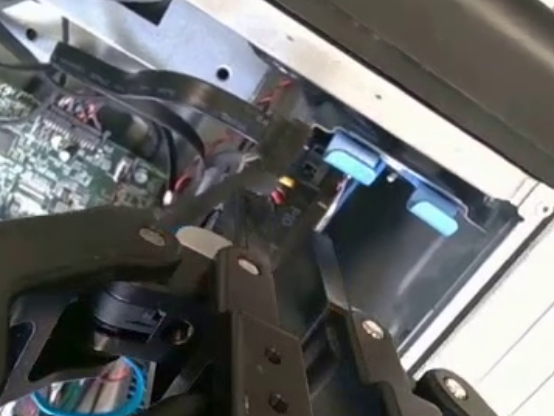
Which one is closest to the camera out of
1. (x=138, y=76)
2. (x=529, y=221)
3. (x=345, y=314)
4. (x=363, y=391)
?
(x=363, y=391)

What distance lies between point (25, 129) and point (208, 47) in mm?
138

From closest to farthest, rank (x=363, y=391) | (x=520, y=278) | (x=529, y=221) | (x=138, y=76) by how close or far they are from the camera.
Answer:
(x=363, y=391) → (x=138, y=76) → (x=529, y=221) → (x=520, y=278)

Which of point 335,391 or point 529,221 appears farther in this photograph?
point 529,221

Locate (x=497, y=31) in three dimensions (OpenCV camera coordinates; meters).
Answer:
(0.057, -0.045, 0.166)

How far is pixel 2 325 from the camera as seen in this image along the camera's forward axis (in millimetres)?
74

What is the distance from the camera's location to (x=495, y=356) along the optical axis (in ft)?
1.306

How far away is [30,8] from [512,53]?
0.788ft

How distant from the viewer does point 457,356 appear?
39.7 cm

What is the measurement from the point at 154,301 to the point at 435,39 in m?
0.103

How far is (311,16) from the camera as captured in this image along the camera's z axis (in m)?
0.161

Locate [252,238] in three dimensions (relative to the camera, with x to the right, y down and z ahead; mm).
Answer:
(-6, 7, 144)

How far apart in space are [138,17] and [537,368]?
33.3 cm

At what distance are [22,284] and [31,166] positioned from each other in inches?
10.44

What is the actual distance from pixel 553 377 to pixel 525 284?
0.256 feet

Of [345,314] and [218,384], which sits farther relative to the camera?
[345,314]

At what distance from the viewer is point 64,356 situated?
10.0 cm

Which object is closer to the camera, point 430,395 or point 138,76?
point 430,395

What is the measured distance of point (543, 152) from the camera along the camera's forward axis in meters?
0.176

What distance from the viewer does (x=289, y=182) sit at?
7.51 inches

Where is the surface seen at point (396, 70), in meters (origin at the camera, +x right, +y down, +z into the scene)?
(0.031, -0.036, 0.167)

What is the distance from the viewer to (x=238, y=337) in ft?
0.309

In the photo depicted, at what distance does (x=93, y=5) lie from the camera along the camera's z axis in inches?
8.87
